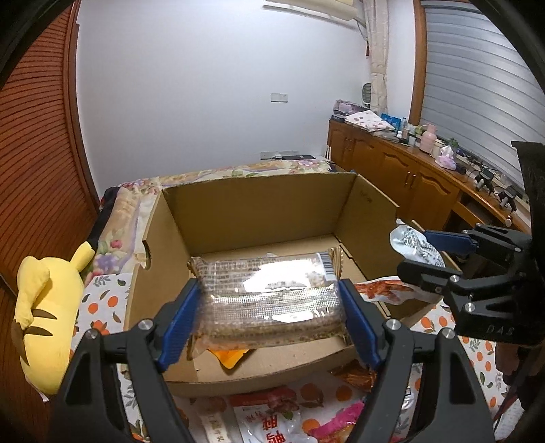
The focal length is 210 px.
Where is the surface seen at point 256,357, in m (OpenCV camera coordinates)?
(-0.016, 0.148, 0.203)

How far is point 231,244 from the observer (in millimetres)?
334

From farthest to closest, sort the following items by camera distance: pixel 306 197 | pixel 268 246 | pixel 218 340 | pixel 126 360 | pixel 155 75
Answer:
pixel 155 75, pixel 268 246, pixel 306 197, pixel 218 340, pixel 126 360

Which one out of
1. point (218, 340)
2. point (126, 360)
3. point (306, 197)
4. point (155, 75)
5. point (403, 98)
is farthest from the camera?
point (403, 98)

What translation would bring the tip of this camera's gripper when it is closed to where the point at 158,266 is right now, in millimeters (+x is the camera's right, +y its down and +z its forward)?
(-115, 7, 59)

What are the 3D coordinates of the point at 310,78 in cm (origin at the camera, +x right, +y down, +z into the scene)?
(39.0, -146.6, 167.1)

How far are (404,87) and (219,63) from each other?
5.563ft

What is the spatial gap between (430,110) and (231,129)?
1.87m

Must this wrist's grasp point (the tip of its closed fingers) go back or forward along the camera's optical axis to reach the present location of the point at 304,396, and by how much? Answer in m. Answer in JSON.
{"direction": "forward", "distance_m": 0.036}

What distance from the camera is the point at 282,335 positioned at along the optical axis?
3.76 inches

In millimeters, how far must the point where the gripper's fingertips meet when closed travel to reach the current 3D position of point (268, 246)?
221

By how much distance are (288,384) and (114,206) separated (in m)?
0.95

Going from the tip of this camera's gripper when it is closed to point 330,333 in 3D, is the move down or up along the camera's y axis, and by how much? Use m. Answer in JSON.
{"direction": "down", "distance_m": 0.023}

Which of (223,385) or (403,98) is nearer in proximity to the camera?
(223,385)

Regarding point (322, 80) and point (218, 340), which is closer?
point (218, 340)

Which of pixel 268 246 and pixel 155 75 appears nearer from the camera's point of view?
pixel 268 246

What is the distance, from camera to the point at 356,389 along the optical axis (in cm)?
16.8

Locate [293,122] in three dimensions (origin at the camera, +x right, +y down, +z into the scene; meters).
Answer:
(0.231, -1.057, 1.943)

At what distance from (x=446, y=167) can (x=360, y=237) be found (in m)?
1.31

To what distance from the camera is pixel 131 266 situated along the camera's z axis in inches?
22.71

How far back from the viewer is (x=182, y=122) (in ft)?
5.26

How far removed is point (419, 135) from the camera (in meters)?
1.31

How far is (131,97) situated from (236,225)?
1.87m

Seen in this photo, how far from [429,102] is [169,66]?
2.28 meters

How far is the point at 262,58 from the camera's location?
144.3 cm

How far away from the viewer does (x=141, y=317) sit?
0.13 metres

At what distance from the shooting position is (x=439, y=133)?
121.6 cm
